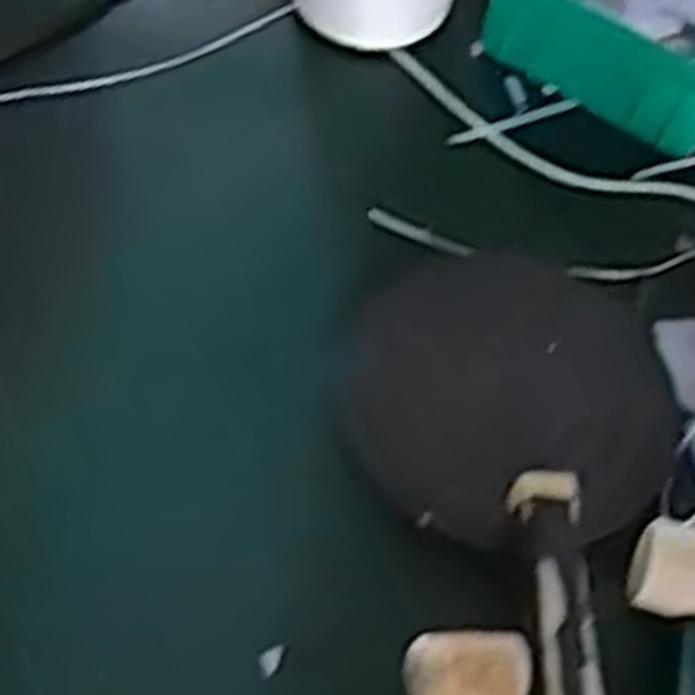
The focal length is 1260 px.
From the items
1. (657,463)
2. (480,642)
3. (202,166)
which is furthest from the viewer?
(202,166)

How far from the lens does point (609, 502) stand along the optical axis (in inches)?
28.15

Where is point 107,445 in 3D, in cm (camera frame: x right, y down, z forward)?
(-13.4, 5.5, 69.4)

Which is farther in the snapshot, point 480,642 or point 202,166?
point 202,166

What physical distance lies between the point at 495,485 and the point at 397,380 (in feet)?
0.280

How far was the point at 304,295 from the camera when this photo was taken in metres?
0.768

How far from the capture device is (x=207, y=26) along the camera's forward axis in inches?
34.69

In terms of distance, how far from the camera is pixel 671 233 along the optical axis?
848 millimetres

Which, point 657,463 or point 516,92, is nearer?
point 657,463

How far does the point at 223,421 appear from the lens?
713 mm

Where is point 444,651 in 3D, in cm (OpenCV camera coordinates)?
(4.8, 15.3, 63.2)

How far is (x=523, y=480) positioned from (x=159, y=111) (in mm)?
348

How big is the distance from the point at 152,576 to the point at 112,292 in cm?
19.0

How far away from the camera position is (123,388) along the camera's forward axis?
719 millimetres

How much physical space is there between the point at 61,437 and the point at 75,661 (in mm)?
135

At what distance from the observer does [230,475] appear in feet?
2.278

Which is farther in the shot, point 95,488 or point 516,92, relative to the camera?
point 516,92

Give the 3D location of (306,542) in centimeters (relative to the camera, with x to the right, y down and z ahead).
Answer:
(-2.3, 10.6, 68.1)

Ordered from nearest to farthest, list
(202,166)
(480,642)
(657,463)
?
(480,642), (657,463), (202,166)

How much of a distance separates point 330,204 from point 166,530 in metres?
0.253

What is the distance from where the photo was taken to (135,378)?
72.3 cm

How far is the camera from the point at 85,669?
24.31 inches

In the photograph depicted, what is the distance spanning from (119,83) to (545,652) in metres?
0.469
